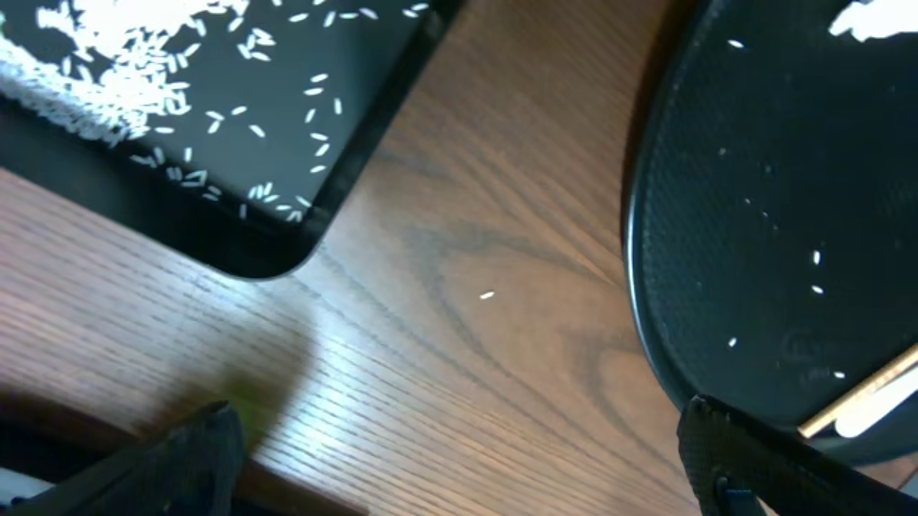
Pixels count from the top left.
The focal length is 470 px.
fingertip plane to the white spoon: 157 millimetres
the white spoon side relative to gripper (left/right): right
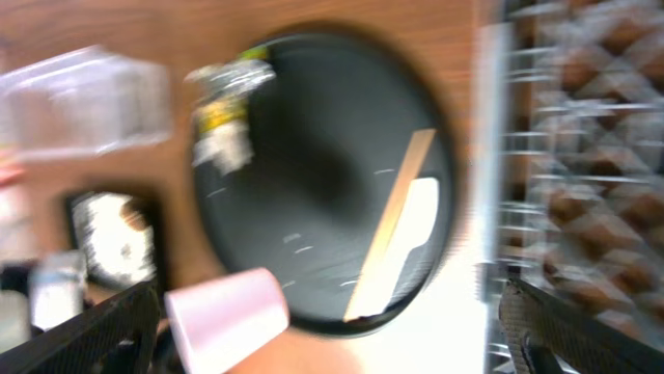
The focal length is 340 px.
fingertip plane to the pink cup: 116 millimetres
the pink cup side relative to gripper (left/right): left
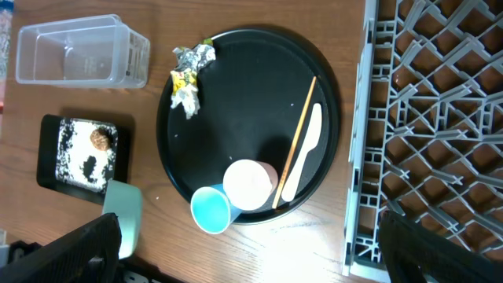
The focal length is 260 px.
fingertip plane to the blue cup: 264 millimetres
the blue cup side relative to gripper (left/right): left
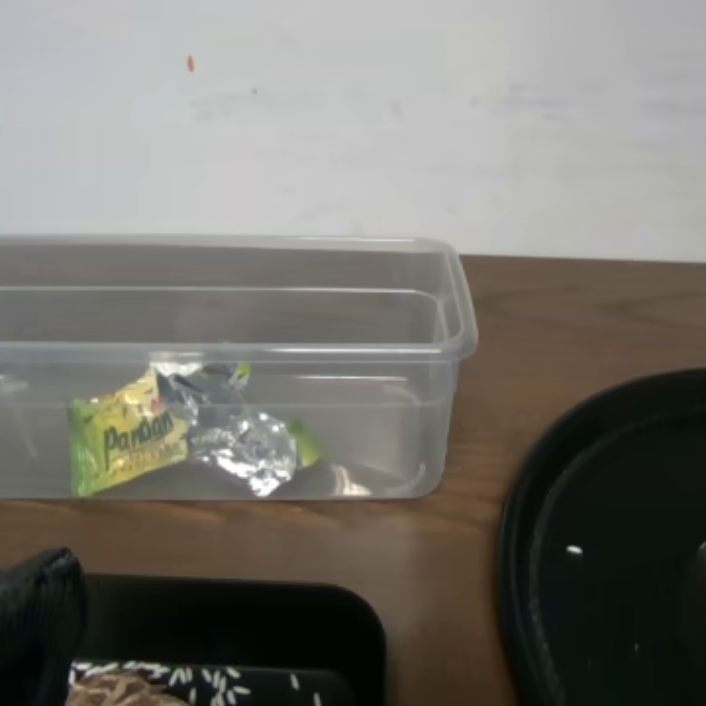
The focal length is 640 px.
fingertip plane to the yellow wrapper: 185 millimetres
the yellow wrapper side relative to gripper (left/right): left
